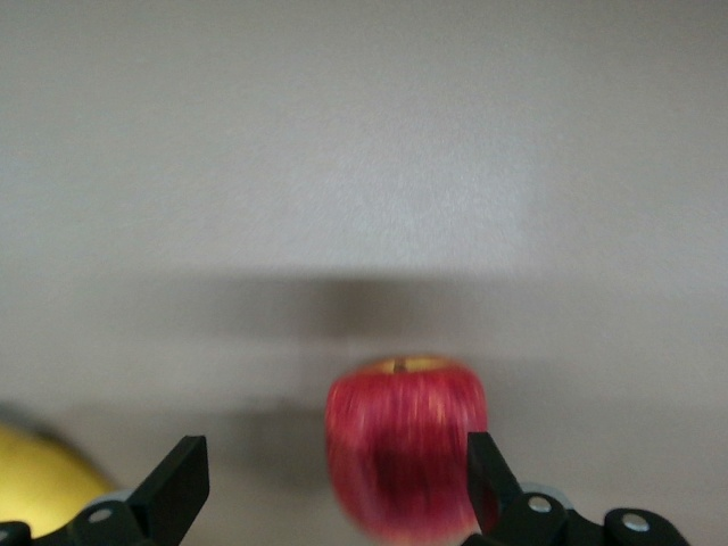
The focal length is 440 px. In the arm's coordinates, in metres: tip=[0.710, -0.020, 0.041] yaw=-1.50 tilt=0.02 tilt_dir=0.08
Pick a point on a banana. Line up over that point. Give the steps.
Banana: at (40, 484)
Going straight down, the gripper lands at: (339, 444)
Offset right in the picture ≈ -0.131 m
Offset up in the picture ≈ -0.026 m
Picture right, in the arm's axes = (cos(yaw), sin(yaw)) = (cos(-1.50), sin(-1.50)) = (0.071, -0.997)
Picture up, in the arm's axes = (-sin(yaw), cos(yaw)) = (0.997, 0.071)
Move = offset right × picture right + offset up × picture up = -0.131 × (0.071, -0.997) + (-0.026) × (0.997, 0.071) = (-0.035, 0.129) m
New position = tip + move = (0.710, -0.020) + (-0.035, 0.129) = (0.675, 0.109) m
Length of the move = √((-0.035)² + 0.129²) = 0.134 m
Lined up before moving (within 0.02 m)? 0.134 ≥ 0.02, so no
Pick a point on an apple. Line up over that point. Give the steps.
Apple: at (406, 444)
Going straight down, the gripper lands at: (339, 444)
Offset right in the picture ≈ 0.024 m
Offset up in the picture ≈ 0.003 m
Picture right, in the arm's axes = (cos(yaw), sin(yaw)) = (cos(-1.50), sin(-1.50)) = (0.071, -0.997)
Picture up, in the arm's axes = (-sin(yaw), cos(yaw)) = (0.997, 0.071)
Move = offset right × picture right + offset up × picture up = 0.024 × (0.071, -0.997) + 0.003 × (0.997, 0.071) = (0.005, -0.024) m
New position = tip + move = (0.710, -0.020) + (0.005, -0.024) = (0.715, -0.044) m
Length of the move = √(0.005² + (-0.024)²) = 0.025 m
Lined up before moving (within 0.02 m)? 0.025 ≥ 0.02, so no
